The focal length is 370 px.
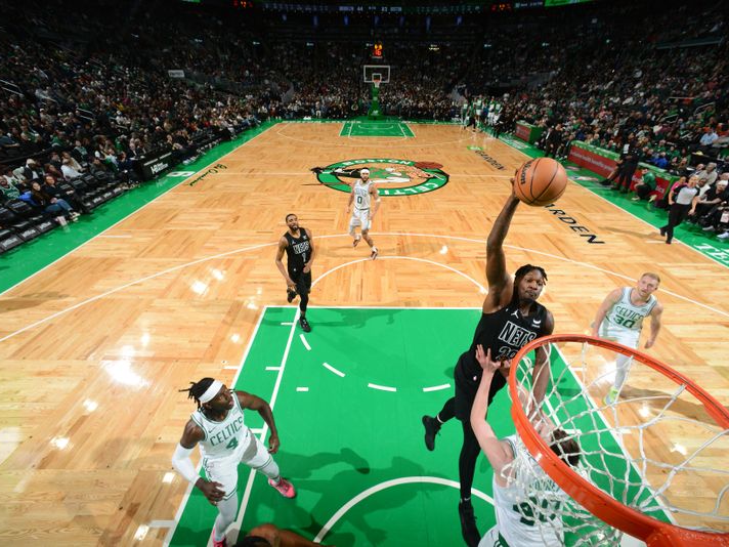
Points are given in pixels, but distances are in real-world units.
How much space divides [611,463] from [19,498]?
20.2 ft

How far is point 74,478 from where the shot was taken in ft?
13.0

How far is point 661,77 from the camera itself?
74.3ft

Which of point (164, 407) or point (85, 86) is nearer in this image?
point (164, 407)

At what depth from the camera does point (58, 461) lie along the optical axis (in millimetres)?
4136

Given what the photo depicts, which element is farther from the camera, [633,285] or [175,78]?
[175,78]

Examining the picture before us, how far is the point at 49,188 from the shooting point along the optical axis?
10404mm

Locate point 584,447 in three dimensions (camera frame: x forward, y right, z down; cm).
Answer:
(419, 248, 196)

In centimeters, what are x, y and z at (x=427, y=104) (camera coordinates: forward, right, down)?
(3099, 524, -1398)

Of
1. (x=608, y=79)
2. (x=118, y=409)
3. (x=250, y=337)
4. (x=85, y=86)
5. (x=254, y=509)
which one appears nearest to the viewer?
(x=254, y=509)

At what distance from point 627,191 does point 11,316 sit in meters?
16.8

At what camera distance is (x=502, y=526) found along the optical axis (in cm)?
223

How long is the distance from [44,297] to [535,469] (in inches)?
335

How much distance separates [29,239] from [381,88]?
33917mm

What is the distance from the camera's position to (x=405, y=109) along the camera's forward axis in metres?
30.7

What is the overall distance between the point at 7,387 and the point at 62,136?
12980 mm

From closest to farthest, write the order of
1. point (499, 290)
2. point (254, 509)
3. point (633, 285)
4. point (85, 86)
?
point (499, 290) < point (254, 509) < point (633, 285) < point (85, 86)

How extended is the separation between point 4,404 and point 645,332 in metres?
9.38

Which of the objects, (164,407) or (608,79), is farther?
(608,79)

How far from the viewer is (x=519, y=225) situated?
9.95 meters

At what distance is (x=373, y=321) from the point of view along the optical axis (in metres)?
6.33

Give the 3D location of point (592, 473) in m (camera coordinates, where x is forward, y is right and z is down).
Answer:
(3.91, 2.40, 2.11)

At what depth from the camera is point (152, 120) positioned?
18.8 m
